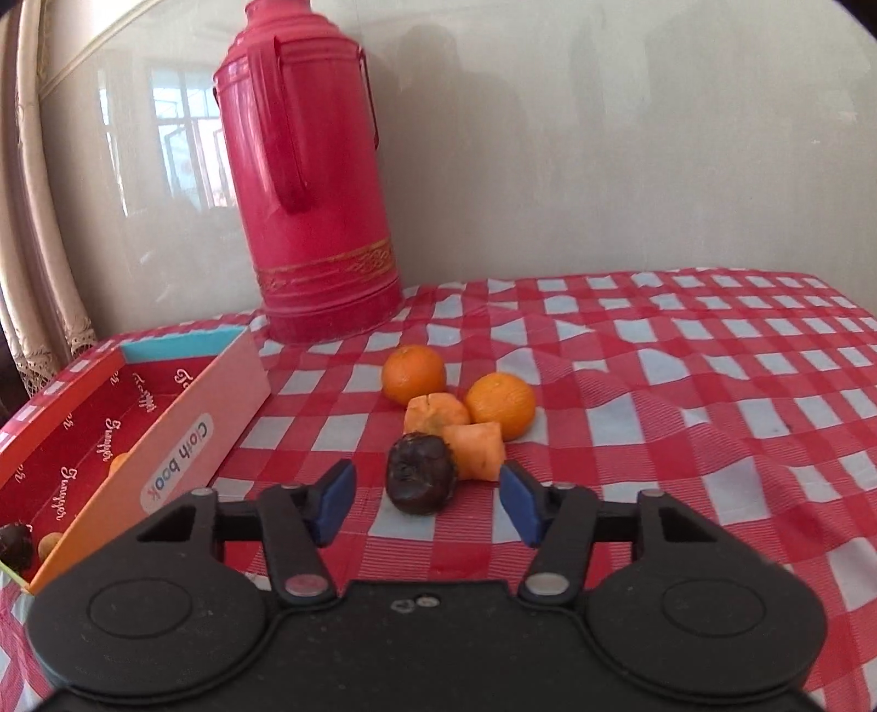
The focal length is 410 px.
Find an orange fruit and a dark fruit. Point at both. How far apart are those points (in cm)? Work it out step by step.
Orange fruit: pixel (500, 398), depth ≈ 21.1 cm
Dark fruit: pixel (421, 470), depth ≈ 17.8 cm
Difference in the image plane ≈ 5.0 cm
Depth difference = 21.1 - 17.8 = 3.3 cm
Total distance = √(difference in the image plane² + depth difference²) = √(5.0² + 3.3²) = 6.0 cm
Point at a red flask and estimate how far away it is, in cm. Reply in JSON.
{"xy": [294, 97], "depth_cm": 26.4}
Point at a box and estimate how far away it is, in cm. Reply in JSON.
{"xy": [169, 436], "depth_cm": 18.8}
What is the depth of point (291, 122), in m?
0.27
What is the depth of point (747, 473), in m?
0.15
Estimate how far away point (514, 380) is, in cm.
21.7
